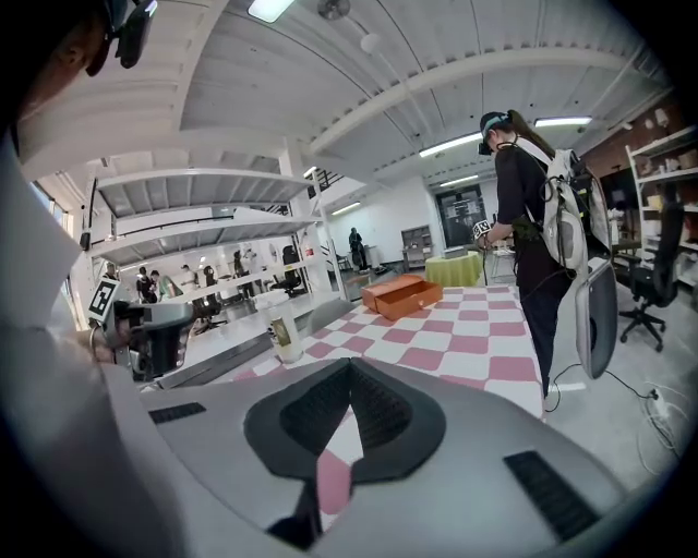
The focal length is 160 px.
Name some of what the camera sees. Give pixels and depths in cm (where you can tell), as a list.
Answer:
- chair (657,277)
- cloth (458,339): 33.2 cm
- box (402,295)
- person (537,214)
- cup (286,332): 38.0 cm

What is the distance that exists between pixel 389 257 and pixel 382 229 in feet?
3.255

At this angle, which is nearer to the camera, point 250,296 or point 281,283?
point 281,283

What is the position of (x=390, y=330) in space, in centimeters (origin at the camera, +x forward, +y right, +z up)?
(46.8, 12.0, -16.1)

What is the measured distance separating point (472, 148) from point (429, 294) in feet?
15.739

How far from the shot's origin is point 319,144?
2.180 m

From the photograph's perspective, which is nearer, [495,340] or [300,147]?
[495,340]

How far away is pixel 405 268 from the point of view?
5.193 m

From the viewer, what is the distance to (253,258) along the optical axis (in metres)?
5.318

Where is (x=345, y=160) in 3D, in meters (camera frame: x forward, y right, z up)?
(2.988, -0.117, 2.406)

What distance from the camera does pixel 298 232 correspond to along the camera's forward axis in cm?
212.2

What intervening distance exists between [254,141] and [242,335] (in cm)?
233.7

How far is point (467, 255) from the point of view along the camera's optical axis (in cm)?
154.2

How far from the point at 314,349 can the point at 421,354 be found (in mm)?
300

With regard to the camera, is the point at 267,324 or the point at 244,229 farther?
the point at 244,229

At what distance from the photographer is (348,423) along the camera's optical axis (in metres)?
0.206

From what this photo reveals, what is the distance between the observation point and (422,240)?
476.9 centimetres

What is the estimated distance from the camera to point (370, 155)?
3093mm
